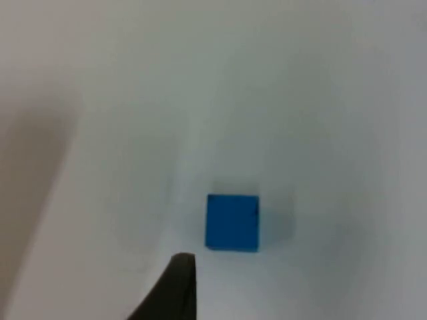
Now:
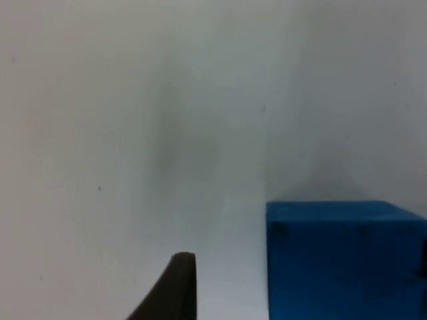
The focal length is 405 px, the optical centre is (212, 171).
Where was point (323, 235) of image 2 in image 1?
[226, 200]
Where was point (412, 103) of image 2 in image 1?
[271, 172]
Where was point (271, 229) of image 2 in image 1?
[209, 198]
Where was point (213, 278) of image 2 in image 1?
[187, 236]
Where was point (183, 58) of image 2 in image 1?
[184, 147]
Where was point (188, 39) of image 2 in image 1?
[187, 140]
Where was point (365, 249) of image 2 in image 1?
[238, 205]
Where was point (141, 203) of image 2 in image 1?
[160, 203]
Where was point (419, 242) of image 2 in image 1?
[255, 204]
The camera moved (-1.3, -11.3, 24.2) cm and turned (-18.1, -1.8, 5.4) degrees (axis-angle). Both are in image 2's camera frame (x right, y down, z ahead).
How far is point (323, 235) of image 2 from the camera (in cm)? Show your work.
Match in image 1: (226, 200)
Lens distortion: small
Without the rotation = (226, 200) rotated by (18.1, 1.8, -5.4) degrees = (236, 68)
Disparity in y = 68 - 235 = -167 px
Pixels from centre = 68 - 171 = -103 px
Depth = (focal length * move down - pixels from centre * move ahead) / disparity = (405 * (-11.3) - (-103) * 24.2) / (-167) = (-4576.5 - (-2492.6)) / (-167) = -2083.9 / (-167) = 12.5 cm
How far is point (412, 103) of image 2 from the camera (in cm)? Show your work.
Match in image 1: (271, 172)
Lens distortion: small
Without the rotation = (271, 172) rotated by (18.1, 1.8, -5.4) degrees = (281, 33)
Disparity in x = 281 - 412 = -131 px
Pixels from centre = 281 - 212 = 69 px
Depth = (focal length * move right - pixels from centre * move ahead) / disparity = (405 * (-1.3) - 69 * 24.2) / (-131) = (-526.5 - 1669.8) / (-131) = -2196.3 / (-131) = 16.8 cm
